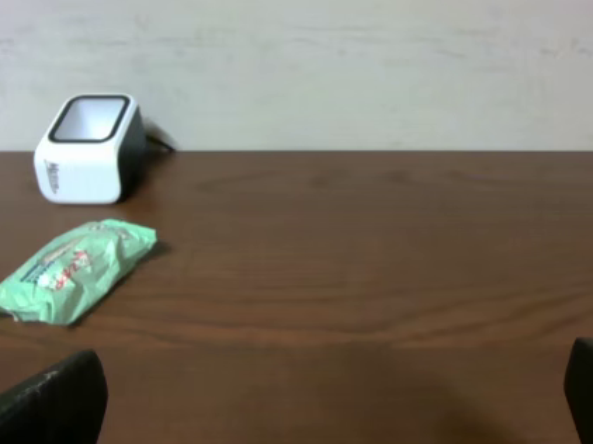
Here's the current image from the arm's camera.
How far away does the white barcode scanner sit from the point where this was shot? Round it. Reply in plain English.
46 centimeters or so.

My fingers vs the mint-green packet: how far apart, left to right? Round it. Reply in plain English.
That's 19 centimeters to the left.

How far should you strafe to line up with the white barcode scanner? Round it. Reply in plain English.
24 centimeters to the left, approximately.

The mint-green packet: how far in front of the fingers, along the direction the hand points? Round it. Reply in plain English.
21 centimeters ahead.

